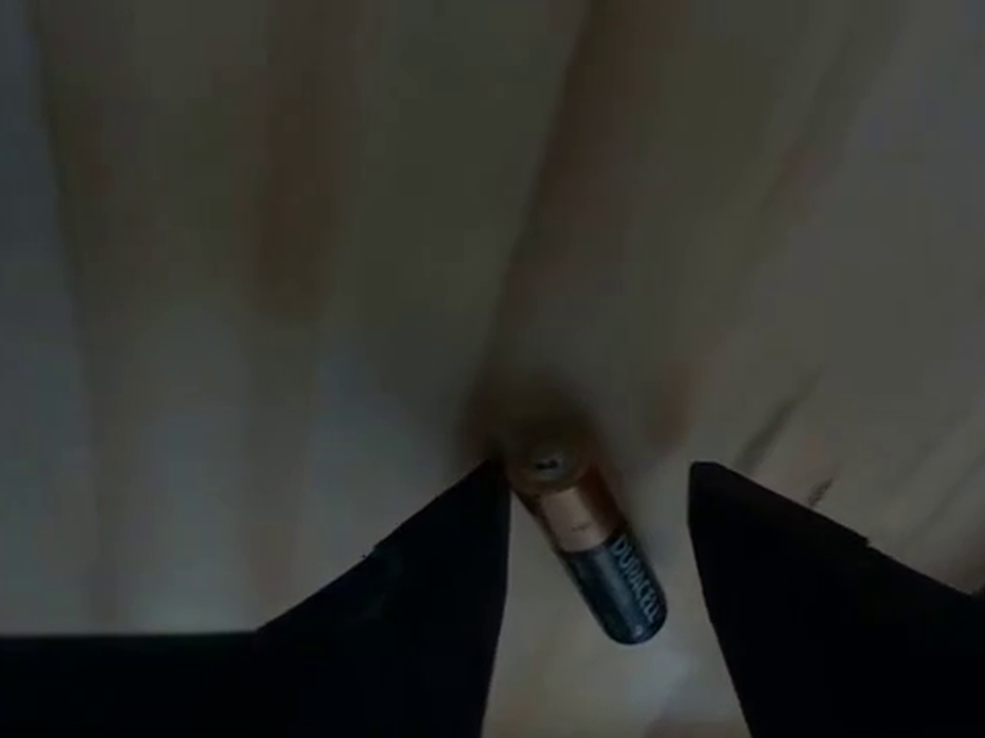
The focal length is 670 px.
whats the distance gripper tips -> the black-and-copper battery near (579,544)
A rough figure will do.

1 centimeter.

